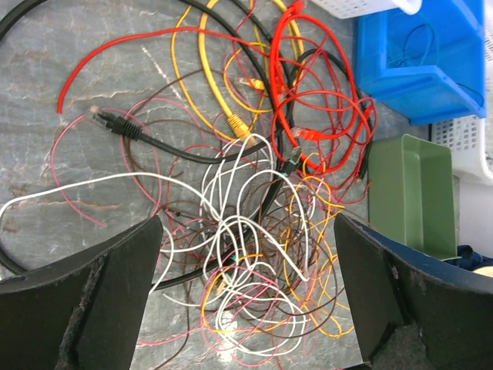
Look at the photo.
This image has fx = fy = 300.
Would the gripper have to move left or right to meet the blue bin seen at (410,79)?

Right

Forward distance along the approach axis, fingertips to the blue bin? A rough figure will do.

306 millimetres

